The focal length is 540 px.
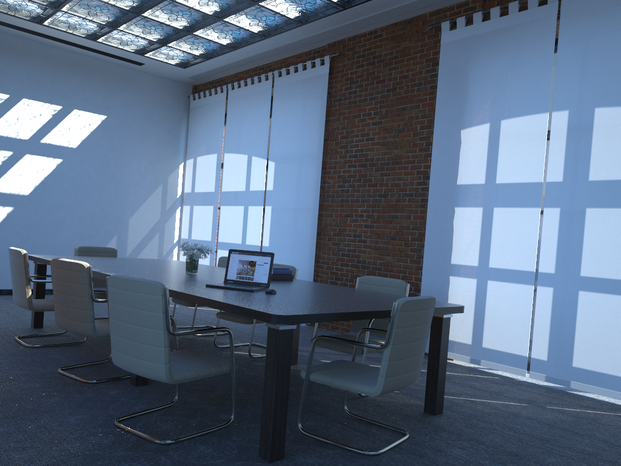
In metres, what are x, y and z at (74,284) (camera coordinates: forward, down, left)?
(4.02, 0.22, 1.76)

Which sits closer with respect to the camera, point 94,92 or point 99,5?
point 99,5

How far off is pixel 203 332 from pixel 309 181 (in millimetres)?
4820

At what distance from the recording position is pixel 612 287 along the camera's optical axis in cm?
471

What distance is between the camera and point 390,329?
2.97 metres

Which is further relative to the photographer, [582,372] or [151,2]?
[151,2]

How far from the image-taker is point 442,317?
390 centimetres

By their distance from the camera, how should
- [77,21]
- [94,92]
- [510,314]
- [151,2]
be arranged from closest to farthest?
[510,314] → [151,2] → [77,21] → [94,92]

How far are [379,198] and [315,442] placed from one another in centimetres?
410

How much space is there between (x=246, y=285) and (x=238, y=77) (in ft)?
20.3

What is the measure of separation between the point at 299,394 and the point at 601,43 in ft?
13.5

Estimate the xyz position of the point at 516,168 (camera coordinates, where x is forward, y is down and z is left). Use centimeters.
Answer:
(540, -86, -207)

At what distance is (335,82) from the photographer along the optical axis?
7457 millimetres

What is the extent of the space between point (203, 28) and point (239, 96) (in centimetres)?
171

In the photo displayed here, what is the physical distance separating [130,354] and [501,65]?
4.65 m

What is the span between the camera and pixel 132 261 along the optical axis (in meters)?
6.15

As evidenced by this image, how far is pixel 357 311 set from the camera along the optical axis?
124 inches

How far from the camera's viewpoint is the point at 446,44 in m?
6.06

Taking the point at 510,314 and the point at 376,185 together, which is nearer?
the point at 510,314

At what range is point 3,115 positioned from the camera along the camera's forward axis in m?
8.20

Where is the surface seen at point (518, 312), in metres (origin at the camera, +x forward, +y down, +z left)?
(5.33, 0.58, -2.06)

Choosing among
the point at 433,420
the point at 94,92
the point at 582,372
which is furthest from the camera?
the point at 94,92

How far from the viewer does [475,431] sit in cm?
363
